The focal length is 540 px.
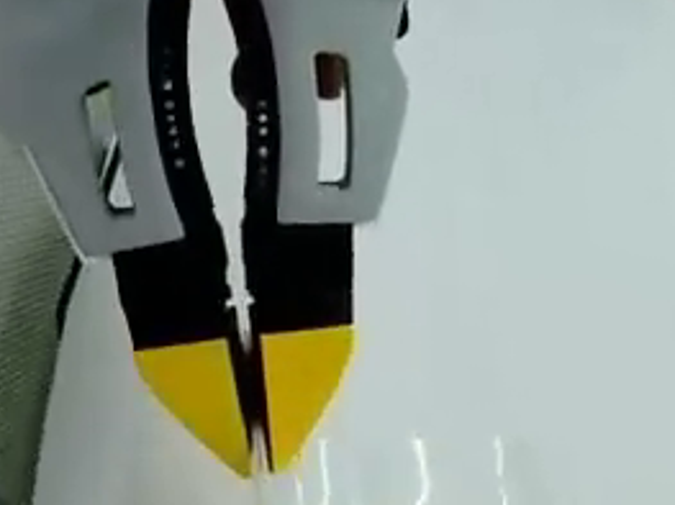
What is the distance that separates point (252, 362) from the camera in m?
0.127

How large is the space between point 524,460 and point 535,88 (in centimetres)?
33.2

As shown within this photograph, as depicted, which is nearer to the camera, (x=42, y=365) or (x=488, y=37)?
(x=42, y=365)

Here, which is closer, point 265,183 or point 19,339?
point 265,183

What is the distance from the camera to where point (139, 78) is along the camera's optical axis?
0.098 metres

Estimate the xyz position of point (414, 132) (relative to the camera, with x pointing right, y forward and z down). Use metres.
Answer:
(0.053, 0.356, -0.081)

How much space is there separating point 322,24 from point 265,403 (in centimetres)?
8.7

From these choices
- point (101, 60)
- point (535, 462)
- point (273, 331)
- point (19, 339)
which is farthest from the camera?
point (535, 462)

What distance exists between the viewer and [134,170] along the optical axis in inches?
4.13

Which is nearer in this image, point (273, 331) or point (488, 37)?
point (273, 331)

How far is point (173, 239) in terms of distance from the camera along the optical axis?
111mm

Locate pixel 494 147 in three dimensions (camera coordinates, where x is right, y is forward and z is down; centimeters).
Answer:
(11.3, 37.2, -7.5)

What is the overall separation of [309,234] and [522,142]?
31.5cm

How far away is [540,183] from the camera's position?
36.2cm

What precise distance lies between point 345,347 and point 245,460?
0.039 m

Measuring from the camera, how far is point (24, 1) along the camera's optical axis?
0.277ft

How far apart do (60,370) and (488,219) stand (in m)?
0.252

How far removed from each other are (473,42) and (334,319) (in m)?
0.424

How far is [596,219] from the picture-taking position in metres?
0.357

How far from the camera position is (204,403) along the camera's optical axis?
4.84 inches

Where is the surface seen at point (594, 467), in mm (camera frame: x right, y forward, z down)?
(135, 241, 106)

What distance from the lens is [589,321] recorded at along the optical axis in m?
0.297

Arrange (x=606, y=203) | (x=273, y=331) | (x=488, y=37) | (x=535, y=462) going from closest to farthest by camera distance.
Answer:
(x=273, y=331) < (x=535, y=462) < (x=606, y=203) < (x=488, y=37)
